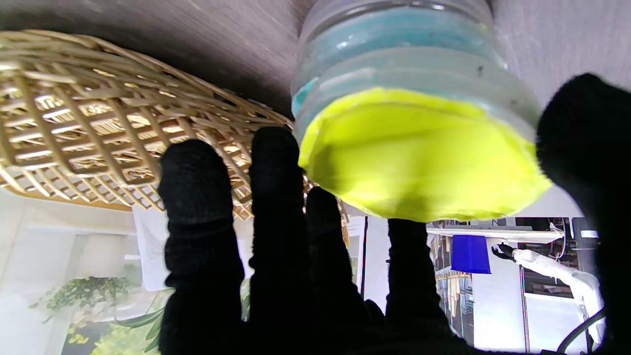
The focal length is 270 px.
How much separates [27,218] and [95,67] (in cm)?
43.6

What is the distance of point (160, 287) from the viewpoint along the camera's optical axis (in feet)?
1.65

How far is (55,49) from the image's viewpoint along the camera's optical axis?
12.3cm

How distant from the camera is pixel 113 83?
0.395 feet

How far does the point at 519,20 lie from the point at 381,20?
2.81 inches

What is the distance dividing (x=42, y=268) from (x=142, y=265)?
13.3 cm

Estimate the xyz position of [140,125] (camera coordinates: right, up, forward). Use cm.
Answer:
(-8.4, 2.3, 12.4)

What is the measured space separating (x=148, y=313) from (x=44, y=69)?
0.52 meters

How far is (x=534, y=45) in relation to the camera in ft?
0.41

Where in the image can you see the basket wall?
[99, 128]

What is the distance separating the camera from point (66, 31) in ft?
0.43

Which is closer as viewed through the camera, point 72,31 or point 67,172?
point 67,172

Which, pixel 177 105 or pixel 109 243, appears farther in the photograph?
pixel 109 243

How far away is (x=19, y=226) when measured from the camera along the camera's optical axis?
0.38 meters

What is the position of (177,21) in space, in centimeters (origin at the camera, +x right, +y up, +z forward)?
(-6.7, 7.1, 12.4)

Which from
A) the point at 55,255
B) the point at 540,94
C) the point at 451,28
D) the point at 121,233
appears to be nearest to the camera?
the point at 451,28

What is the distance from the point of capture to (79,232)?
17.02 inches

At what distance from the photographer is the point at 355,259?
1435mm
